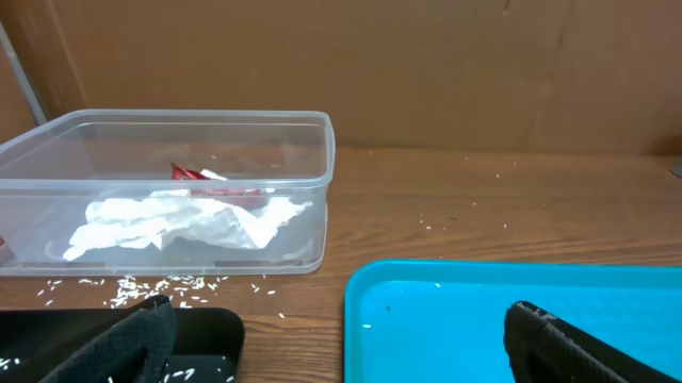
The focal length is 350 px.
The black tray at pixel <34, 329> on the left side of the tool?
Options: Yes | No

Yes

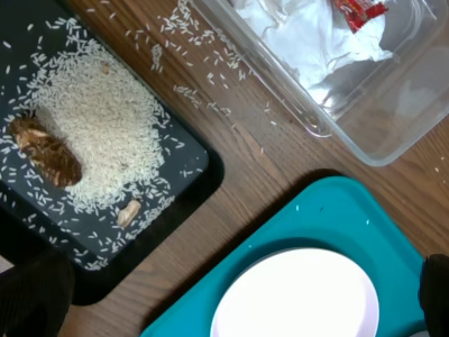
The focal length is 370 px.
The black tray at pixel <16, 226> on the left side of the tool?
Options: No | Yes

Yes

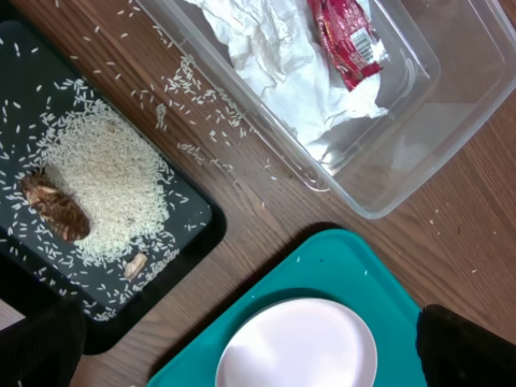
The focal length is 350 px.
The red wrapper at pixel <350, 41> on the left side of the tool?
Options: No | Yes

No

